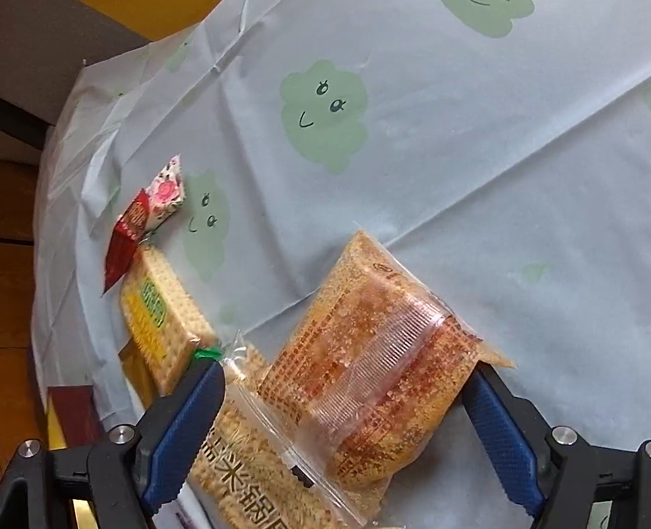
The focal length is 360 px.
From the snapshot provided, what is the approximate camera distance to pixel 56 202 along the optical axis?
16.31 inches

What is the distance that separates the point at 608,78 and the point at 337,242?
0.128 metres

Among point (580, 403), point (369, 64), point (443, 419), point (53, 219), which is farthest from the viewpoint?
point (53, 219)

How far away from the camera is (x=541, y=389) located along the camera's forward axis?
97mm

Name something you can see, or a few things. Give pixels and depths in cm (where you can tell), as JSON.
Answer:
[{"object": "orange crumbly snack packet", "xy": [379, 367], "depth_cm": 10.4}, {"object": "red wrapper", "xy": [128, 233], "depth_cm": 19.0}, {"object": "yellow-green cracker packet", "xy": [157, 315], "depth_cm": 18.5}, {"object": "clear rice-cracker pack", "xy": [256, 489]}]

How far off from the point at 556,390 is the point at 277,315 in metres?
0.119

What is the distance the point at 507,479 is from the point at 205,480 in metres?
0.137

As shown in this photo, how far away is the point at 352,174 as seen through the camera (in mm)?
144

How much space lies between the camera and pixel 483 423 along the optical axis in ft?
0.291

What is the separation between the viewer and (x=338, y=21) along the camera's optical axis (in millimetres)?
154

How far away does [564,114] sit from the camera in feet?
0.318

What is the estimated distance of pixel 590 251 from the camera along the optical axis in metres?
0.092

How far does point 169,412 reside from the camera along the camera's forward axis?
0.080 m

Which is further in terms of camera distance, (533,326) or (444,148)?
(444,148)

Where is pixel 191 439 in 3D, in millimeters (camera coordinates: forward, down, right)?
(84, 47, -37)

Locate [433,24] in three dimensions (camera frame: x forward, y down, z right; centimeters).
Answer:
(12.6, -10.5, 4.6)

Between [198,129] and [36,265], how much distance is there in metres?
0.664

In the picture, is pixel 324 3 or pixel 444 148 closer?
pixel 444 148
